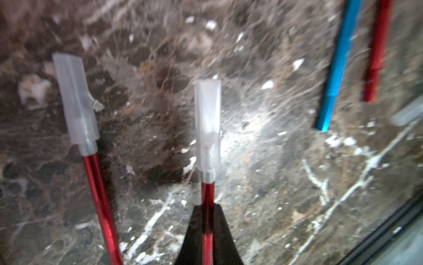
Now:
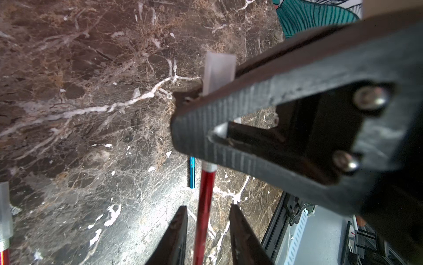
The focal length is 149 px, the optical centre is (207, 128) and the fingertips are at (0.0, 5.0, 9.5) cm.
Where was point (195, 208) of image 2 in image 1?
[313, 161]
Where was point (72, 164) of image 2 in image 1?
[160, 49]
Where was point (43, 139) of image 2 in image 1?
out of view
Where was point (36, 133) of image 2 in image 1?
out of view
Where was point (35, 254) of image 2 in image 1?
[126, 167]
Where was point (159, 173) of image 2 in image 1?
[278, 95]
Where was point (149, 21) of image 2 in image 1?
out of view
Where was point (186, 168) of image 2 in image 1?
[318, 97]
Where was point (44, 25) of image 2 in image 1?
out of view
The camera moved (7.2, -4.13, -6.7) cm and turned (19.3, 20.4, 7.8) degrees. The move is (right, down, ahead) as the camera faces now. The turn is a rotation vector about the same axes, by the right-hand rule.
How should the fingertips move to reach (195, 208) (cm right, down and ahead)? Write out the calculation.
Match in image 1: (313, 161)
Lens distortion: small
Without the rotation = (313, 161) rotated by (-19.3, -20.4, -7.8) degrees = (260, 198)
Disparity in x = 260 - 195 = 65 px
Pixels from centre = 260 - 207 = 53 px
Depth = (focal length × move right - pixels from centre × move ahead) / disparity = (149 × 7.2 - 53 × (-6.7)) / 65 = (1072.8 - (-355.1)) / 65 = 1427.9 / 65 = 22.0 cm
Right of the camera ≈ -1.8 cm
Down from the camera ≈ 11.0 cm
Offset = (right, down, depth) - fingertips = (-1.8, 11.0, 22.0) - (0.0, 5.0, 9.5) = (-1.8, 6.0, 12.5) cm
If I closed now, would that point be between the fingertips? no
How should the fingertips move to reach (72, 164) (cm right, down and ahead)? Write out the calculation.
Match in image 1: (160, 49)
Lens distortion: small, but non-square pixels can throw off triangulation
Estimated depth ≈ 14.6 cm
Right of the camera ≈ -13.3 cm
Down from the camera ≈ 3.3 cm
Offset = (right, down, depth) - fingertips = (-13.3, 3.3, 14.6) - (0.0, 5.0, 9.5) = (-13.3, -1.7, 5.1) cm
If I closed now, would that point be between the fingertips? no
